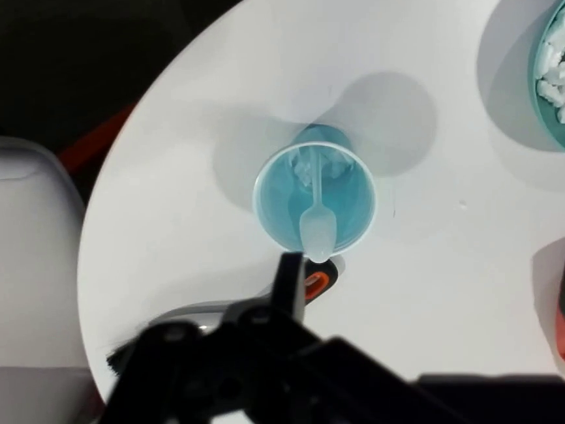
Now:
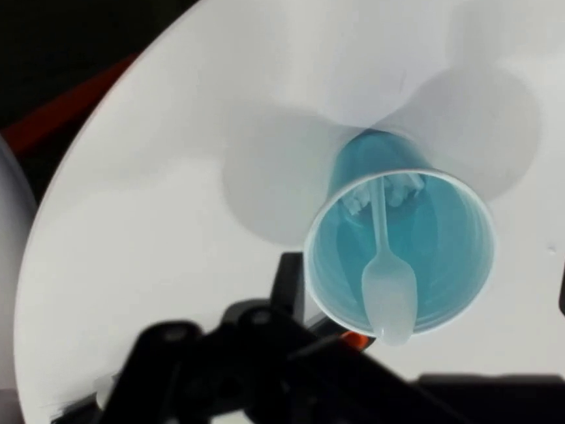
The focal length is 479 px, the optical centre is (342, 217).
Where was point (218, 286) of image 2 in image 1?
[217, 247]
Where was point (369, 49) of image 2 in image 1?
[303, 68]
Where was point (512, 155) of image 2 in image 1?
[418, 135]
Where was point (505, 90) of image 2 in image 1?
[405, 88]
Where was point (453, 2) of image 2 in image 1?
[357, 31]
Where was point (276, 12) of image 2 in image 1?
[237, 49]
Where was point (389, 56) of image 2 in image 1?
[318, 71]
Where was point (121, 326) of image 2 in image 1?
[150, 281]
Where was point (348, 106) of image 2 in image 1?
[294, 108]
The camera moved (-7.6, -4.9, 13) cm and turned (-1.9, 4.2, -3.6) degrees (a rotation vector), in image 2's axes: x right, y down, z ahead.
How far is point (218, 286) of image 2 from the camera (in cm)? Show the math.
In image 1: (217, 247)
Lens distortion: small
Without the rotation = (217, 247) rotated by (1.9, -4.2, 3.6) degrees = (178, 222)
Shift in y = 222 - 286 = -64 px
Pixels from centre = 222 - 217 = 5 px
Depth = (focal length * move down - pixels from centre * move ahead) / shift = (479 * (-4.9) - 5 * 13) / (-64) = (-2347.1 - 65) / (-64) = -2412.1 / (-64) = 37.7 cm
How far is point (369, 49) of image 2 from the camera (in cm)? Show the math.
In image 1: (303, 68)
Lens distortion: small
Without the rotation = (303, 68) rotated by (1.9, -4.2, 3.6) degrees = (277, 46)
Shift in x = 277 - 369 = -92 px
Pixels from centre = 277 - 342 = -65 px
Depth = (focal length * move right - pixels from centre * move ahead) / shift = (479 * (-7.6) - (-65) * 13) / (-92) = (-3640.4 - (-845)) / (-92) = -2795.4 / (-92) = 30.4 cm
